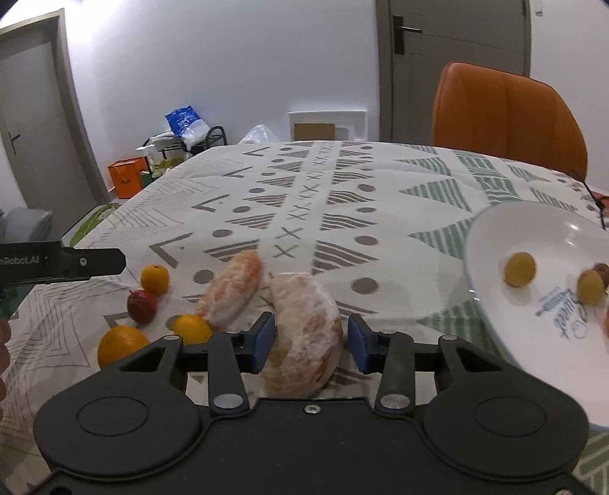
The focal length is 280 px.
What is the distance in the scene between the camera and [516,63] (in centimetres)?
98.5

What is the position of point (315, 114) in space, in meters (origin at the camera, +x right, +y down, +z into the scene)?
(0.014, -0.784, 1.498)

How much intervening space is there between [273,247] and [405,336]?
15.1 cm

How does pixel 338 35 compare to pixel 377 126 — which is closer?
pixel 338 35

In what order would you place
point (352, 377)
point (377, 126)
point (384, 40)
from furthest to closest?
point (377, 126) > point (384, 40) > point (352, 377)

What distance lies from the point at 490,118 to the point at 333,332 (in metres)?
0.682

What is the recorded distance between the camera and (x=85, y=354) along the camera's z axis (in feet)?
0.498

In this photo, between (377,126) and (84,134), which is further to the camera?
(84,134)

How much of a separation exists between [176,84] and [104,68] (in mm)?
866

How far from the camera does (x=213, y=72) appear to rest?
1463 millimetres

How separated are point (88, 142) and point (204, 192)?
2.516 meters

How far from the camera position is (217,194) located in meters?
0.323

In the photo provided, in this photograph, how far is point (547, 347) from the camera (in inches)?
5.03

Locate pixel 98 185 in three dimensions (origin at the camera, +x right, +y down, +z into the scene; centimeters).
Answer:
(-195.0, -60.1, 199.7)

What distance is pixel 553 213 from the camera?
7.23 inches

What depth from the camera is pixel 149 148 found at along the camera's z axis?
1.639 m

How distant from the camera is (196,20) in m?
1.235
